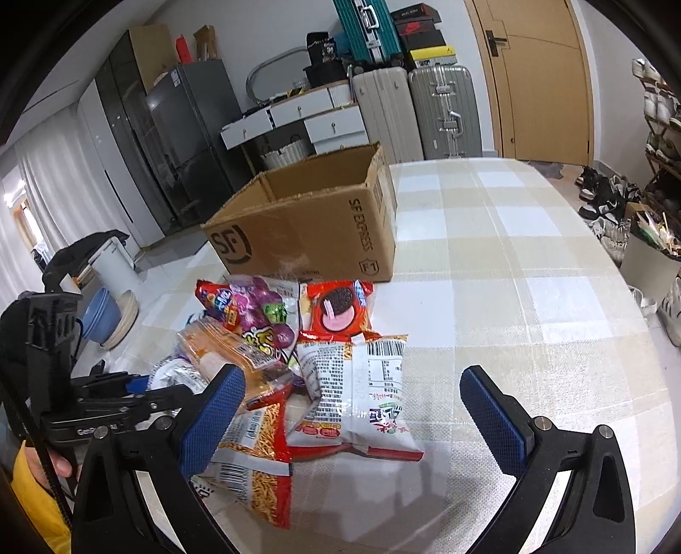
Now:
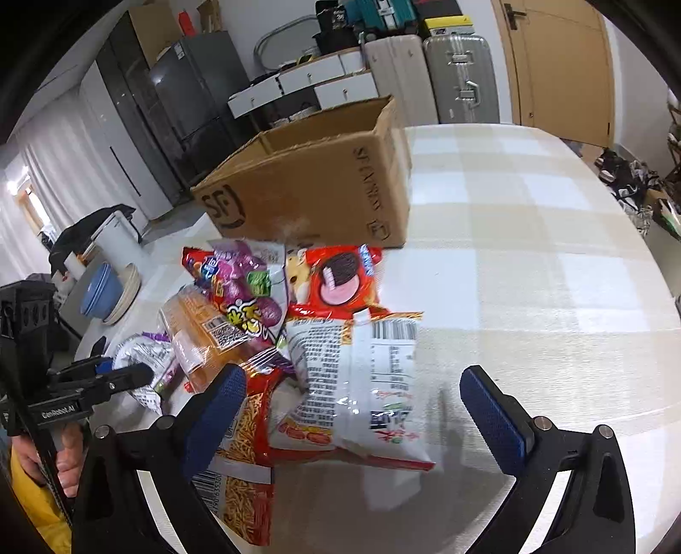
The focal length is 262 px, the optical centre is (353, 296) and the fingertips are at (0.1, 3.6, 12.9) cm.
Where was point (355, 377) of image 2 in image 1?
[356, 384]
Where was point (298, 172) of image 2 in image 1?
[301, 218]
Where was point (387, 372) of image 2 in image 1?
[381, 380]
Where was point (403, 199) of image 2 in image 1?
[390, 238]
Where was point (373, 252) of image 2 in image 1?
[365, 286]
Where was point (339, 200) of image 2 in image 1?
[336, 242]
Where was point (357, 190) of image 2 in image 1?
[352, 234]
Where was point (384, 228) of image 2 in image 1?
[374, 265]
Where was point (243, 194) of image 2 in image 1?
[250, 234]
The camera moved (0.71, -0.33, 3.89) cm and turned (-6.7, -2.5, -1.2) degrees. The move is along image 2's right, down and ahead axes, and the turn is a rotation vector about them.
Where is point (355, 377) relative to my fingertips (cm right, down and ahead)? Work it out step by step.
Match in image 1: (356, 384)
Lens distortion: too large to triangulate
Depth: about 13.7 cm
Right of the camera: about 0.1 cm
Down from the camera: about 4.4 cm
Offset = (right, down, depth) - fingertips = (0.1, 4.4, 13.7) - (0.1, 3.6, 12.9) = (0.0, 0.8, 0.8) cm
Between the fingers? maybe
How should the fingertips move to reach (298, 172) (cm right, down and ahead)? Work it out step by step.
Match in image 1: (301, 218)
Lens distortion: too large to triangulate
Depth: about 19.4 cm
Right of the camera: about -4.5 cm
Down from the camera: about -10.1 cm
Offset = (right, down, depth) - fingertips = (-4.5, -10.1, 19.4) - (0.1, 3.6, 12.9) = (-4.6, -13.7, 6.5) cm
Between the fingers? no
